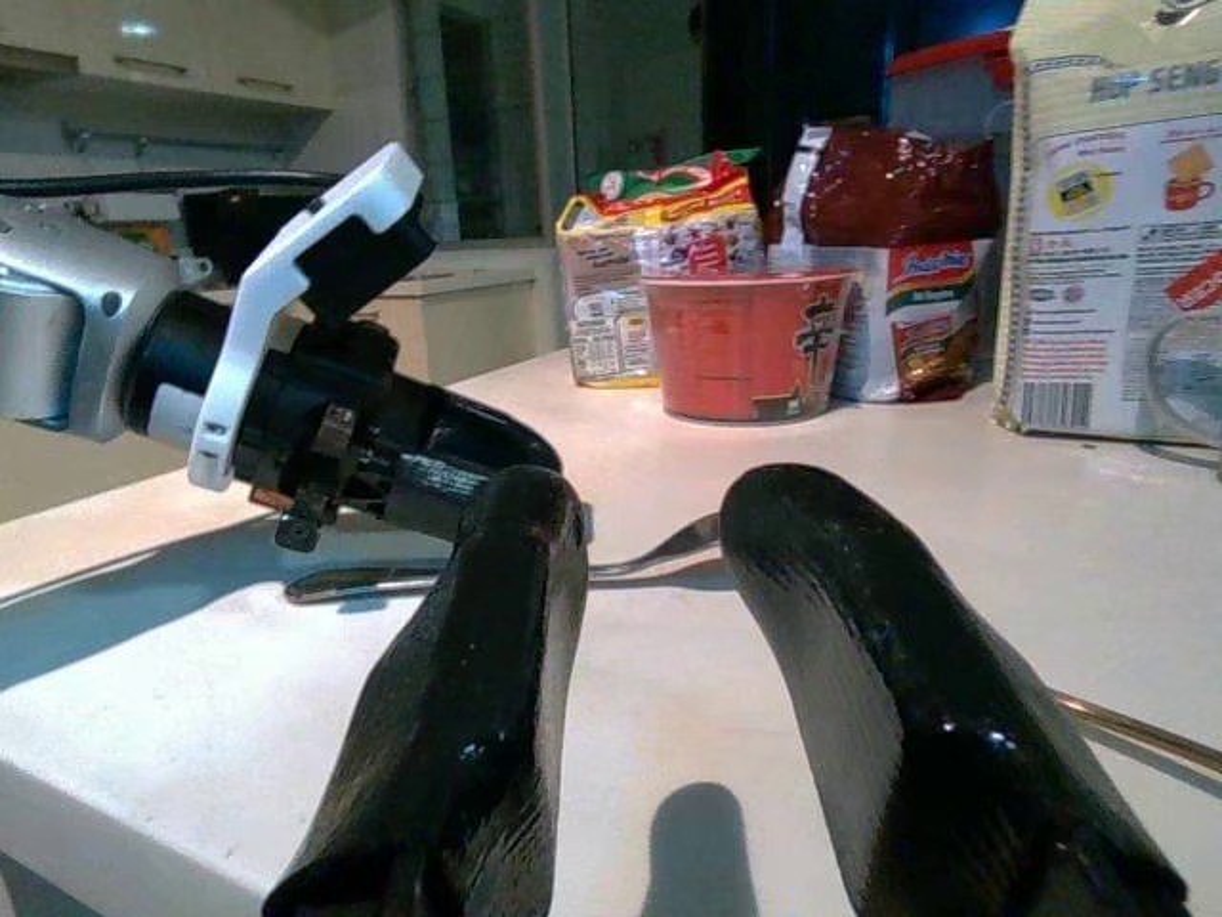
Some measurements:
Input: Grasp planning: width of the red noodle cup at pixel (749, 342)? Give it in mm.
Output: 105 mm
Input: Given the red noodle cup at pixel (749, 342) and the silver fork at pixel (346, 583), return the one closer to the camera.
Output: The silver fork
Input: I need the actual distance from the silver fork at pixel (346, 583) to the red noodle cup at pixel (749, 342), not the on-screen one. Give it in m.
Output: 0.261 m
